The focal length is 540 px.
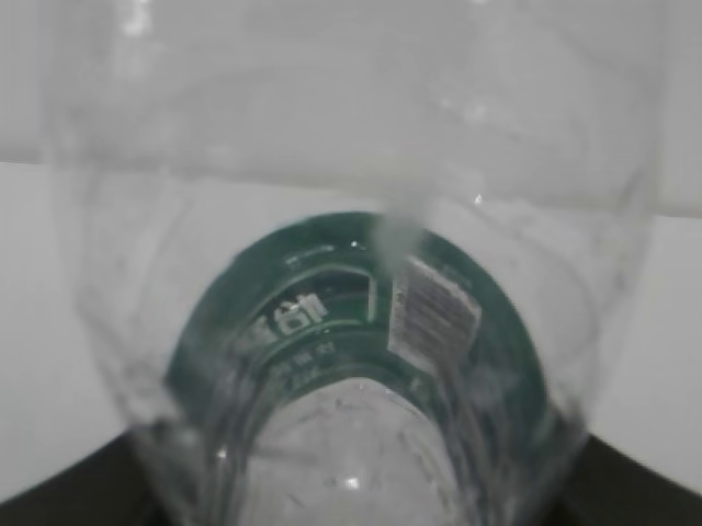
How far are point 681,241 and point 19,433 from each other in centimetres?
38.8

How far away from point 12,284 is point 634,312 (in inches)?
13.54

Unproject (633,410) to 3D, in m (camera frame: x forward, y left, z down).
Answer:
(0.250, -0.129, 0.077)

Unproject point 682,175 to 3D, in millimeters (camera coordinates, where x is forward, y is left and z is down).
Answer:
(388, -235, -48)

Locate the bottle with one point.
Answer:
(362, 330)

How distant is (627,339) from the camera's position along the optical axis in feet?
0.936

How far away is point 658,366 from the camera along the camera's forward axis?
27.2 centimetres

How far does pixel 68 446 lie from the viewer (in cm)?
22.2

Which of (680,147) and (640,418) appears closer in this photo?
(640,418)

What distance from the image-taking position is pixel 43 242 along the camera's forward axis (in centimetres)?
32.8

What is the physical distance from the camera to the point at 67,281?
1.002 feet

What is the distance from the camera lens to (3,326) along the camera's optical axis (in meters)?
0.273

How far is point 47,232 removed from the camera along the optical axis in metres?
0.336

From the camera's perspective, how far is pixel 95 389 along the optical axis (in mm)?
245

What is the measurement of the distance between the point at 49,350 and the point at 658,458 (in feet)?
0.922

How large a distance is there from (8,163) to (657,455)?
0.445 m

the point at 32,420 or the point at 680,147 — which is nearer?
the point at 32,420
